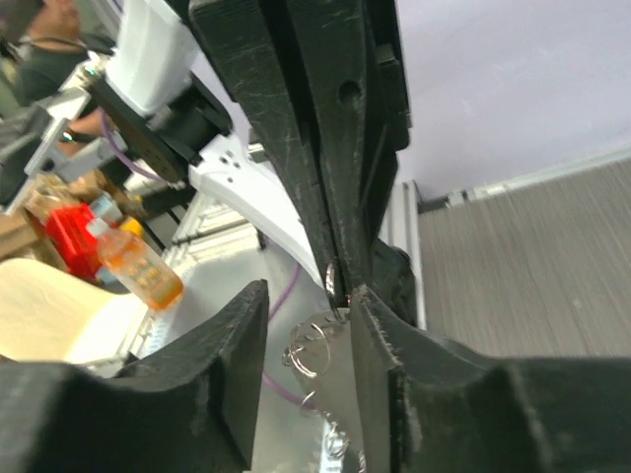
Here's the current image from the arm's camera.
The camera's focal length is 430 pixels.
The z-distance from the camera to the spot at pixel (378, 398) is 86mm.
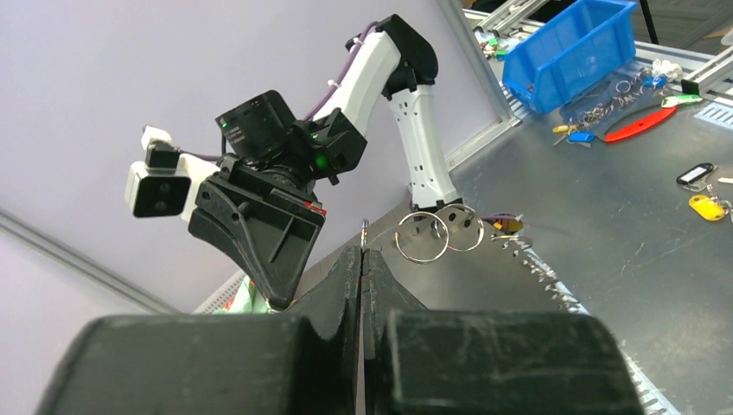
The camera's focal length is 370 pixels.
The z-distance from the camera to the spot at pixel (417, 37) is 564mm.
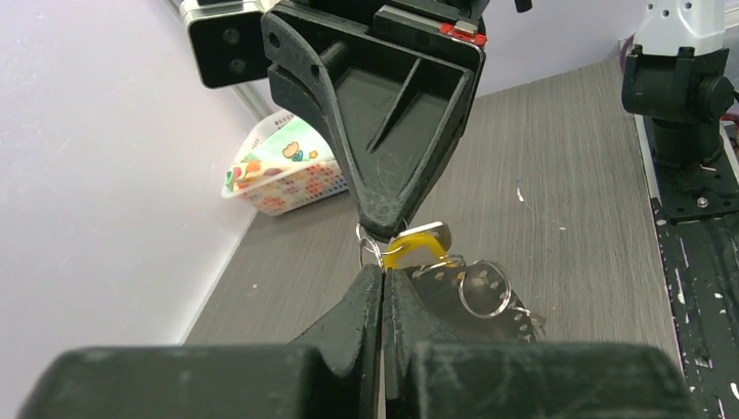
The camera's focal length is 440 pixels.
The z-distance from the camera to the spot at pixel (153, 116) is 819mm.
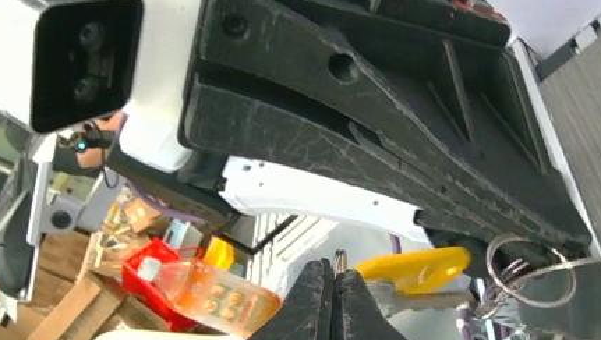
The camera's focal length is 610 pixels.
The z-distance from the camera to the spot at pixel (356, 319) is 103mm.
